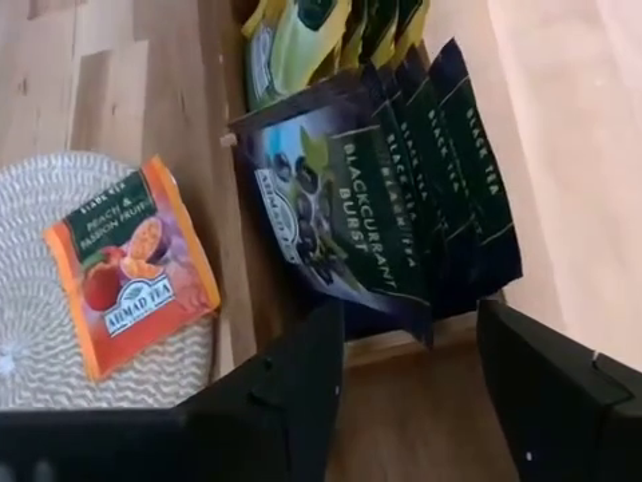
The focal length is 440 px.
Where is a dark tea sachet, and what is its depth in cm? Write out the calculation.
Pixel: (424, 115)
Edges: (420, 55), (462, 313)
Apparent size = √((462 - 420)² + (313 - 55)²) = 261 px
Real size ≈ 7.1 cm
Distance from the camera = focal length · real size / apparent size = 440 · 7.1 / 261 = 12.0 cm
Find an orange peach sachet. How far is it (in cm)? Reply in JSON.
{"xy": [123, 243], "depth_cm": 18.7}
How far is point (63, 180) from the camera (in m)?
0.215
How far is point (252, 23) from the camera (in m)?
0.175
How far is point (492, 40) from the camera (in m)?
0.191
